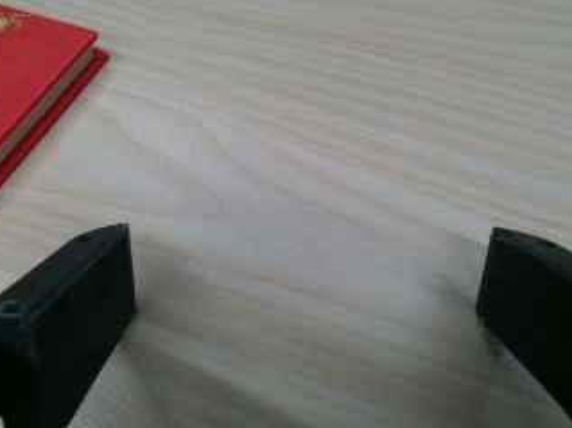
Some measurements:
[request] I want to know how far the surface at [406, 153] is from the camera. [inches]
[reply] 4.9 inches
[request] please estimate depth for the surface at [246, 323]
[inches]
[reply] 3.8 inches
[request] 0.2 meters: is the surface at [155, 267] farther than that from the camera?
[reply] no
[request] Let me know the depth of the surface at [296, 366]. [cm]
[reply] 9.3 centimeters
